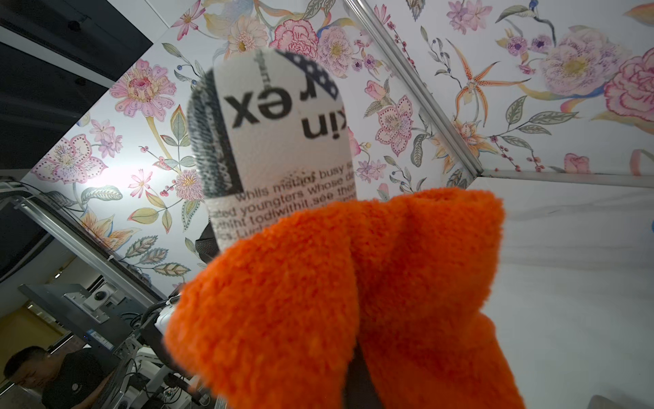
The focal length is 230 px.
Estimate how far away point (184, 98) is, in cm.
66.6
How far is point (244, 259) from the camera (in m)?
0.061
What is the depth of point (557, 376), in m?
0.328
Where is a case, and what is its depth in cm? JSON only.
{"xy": [279, 135], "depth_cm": 7.8}
